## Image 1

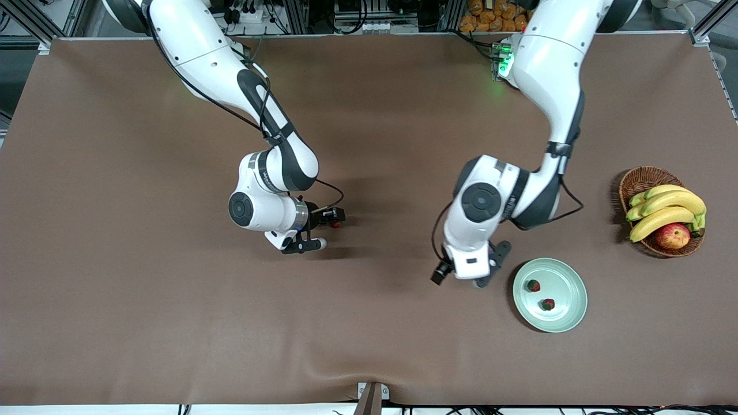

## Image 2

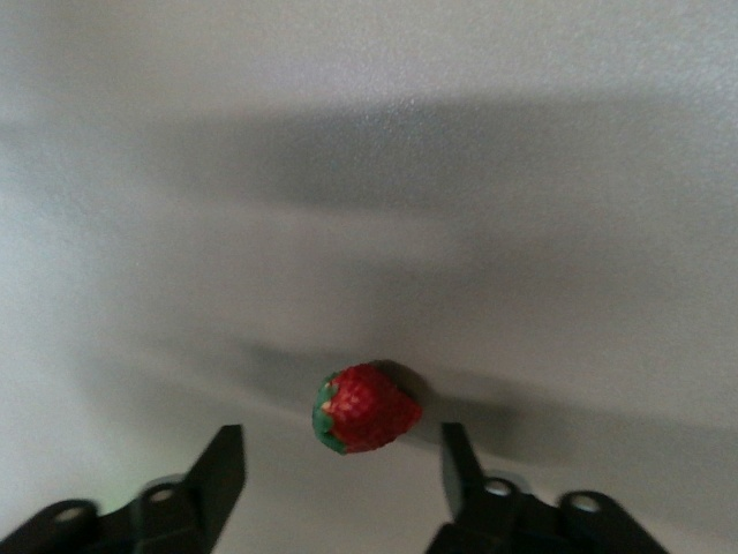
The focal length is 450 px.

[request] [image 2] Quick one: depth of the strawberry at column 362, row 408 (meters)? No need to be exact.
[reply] 0.15 meters.
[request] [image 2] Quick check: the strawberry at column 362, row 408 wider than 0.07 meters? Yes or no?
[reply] No.
